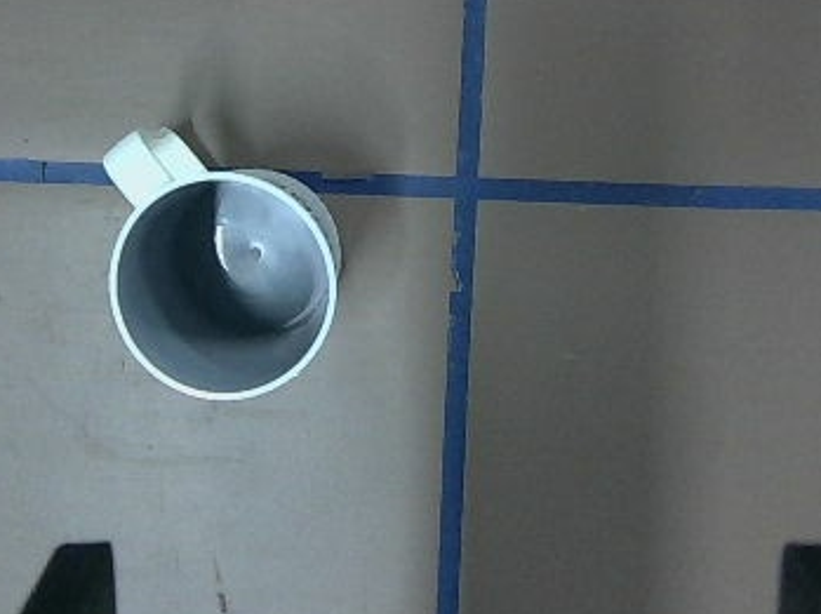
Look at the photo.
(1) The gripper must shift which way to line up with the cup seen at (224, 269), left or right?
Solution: left
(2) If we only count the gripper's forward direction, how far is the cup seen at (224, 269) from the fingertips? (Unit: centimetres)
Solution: 32.9
